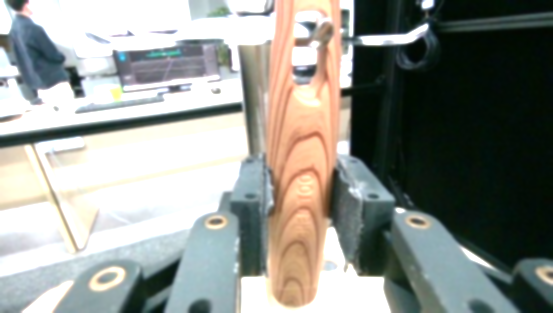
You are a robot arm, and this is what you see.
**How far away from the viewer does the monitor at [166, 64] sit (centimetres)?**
~171 centimeters.

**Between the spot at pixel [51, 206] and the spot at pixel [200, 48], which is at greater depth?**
The spot at pixel [200, 48].

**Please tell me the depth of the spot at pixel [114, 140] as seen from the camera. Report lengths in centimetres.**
~143 centimeters.

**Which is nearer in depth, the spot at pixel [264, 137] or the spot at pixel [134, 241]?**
The spot at pixel [264, 137].

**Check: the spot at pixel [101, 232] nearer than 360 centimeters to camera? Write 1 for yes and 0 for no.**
1

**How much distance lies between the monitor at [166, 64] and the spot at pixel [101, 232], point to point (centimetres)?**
~107 centimeters.

